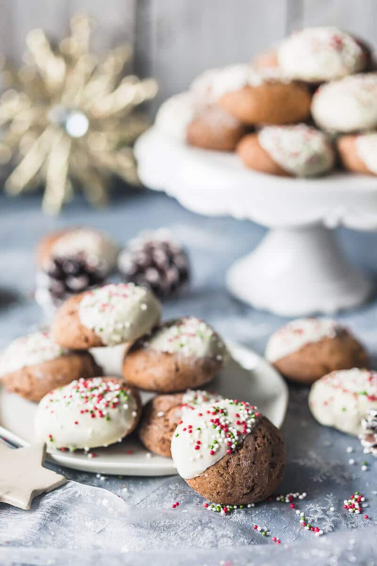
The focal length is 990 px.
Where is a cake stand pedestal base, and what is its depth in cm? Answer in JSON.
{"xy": [298, 274], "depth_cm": 72.9}
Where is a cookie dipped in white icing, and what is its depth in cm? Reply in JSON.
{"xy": [86, 415], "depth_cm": 51.9}
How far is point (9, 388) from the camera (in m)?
0.563
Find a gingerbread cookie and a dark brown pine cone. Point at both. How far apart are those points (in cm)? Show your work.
Gingerbread cookie: pixel (229, 452), depth ≈ 49.8 cm
Dark brown pine cone: pixel (156, 263), depth ≈ 72.8 cm
Gap across the image ≈ 10.9 cm
Depth gap = 72.8 - 49.8 = 23.0 cm
Distance = sqrt(gap across the image^2 + depth gap^2) = sqrt(10.9^2 + 23.0^2) = 25.5 cm
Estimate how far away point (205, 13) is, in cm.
91.7
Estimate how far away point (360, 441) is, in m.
0.562
